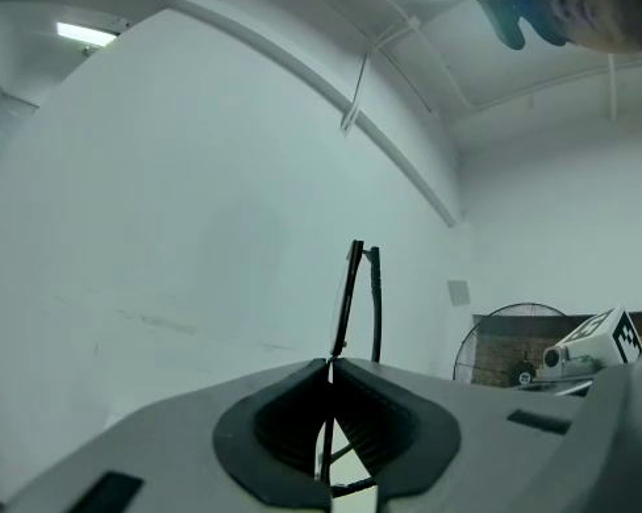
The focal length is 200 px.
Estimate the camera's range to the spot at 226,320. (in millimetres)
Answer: Measured from the camera, the spot at 226,320 is 504 millimetres away.
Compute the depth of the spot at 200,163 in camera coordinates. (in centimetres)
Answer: The spot at 200,163 lies at roughly 49.6 centimetres from the camera.
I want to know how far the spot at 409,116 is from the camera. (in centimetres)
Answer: The camera is separated from the spot at 409,116 by 122.9 centimetres.
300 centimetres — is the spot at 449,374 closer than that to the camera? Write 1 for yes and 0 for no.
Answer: 1
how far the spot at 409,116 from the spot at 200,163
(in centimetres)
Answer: The estimated distance from the spot at 200,163 to the spot at 409,116 is 146.2 centimetres.
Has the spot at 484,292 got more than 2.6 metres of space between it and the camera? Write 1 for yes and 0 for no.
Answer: 0
